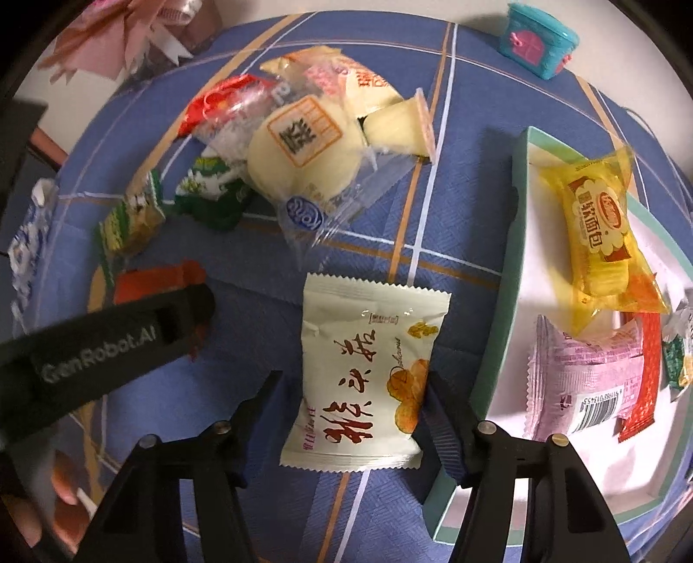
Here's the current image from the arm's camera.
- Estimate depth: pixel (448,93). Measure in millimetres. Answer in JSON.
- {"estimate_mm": 150}
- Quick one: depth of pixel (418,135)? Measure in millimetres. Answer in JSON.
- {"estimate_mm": 116}
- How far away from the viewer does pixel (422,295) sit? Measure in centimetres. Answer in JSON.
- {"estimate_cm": 11.7}
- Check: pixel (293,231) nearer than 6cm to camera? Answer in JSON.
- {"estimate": false}
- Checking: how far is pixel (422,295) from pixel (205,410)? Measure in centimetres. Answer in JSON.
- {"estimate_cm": 13.0}
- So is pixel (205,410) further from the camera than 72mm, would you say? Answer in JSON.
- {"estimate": true}
